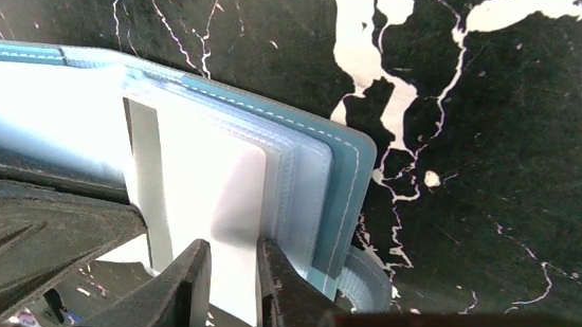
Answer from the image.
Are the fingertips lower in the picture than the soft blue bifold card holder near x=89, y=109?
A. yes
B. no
A.
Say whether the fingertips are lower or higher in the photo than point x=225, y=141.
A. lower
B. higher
A.
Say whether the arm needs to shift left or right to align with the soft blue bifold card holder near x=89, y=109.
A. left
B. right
A.
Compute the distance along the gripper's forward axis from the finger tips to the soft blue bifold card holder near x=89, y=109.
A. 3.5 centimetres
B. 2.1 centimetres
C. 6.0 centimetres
A.
